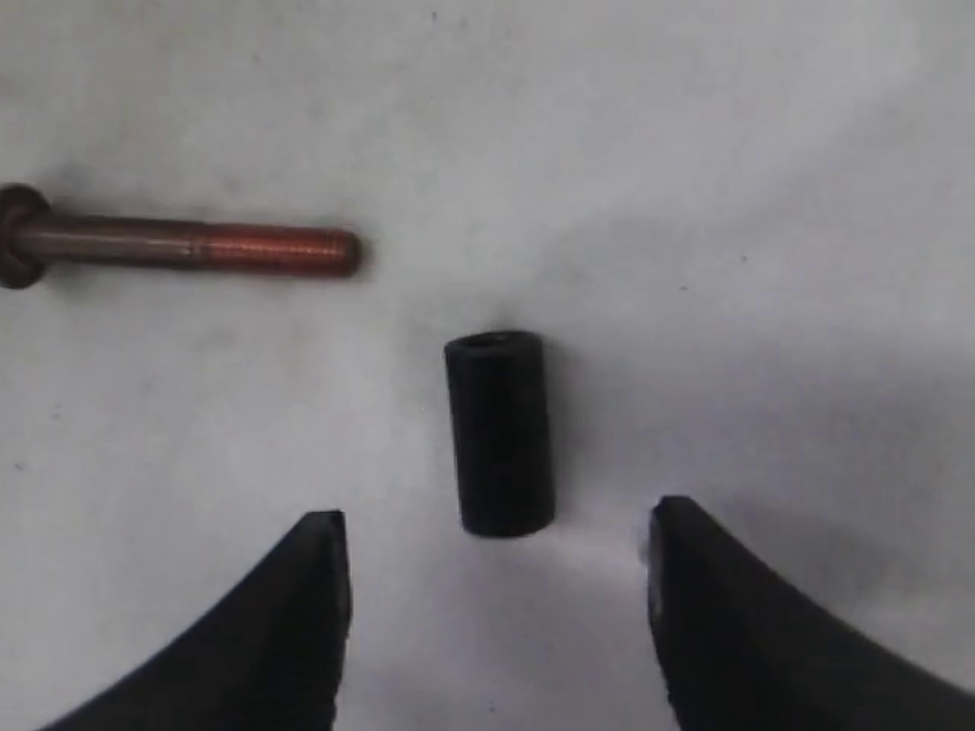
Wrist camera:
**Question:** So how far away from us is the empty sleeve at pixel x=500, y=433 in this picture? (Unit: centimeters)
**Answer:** That's 12.6 centimeters.

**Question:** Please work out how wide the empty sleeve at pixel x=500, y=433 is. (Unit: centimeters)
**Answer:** It's about 1.7 centimeters across.

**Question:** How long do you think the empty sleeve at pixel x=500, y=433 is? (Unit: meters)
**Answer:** It measures roughly 0.036 meters.

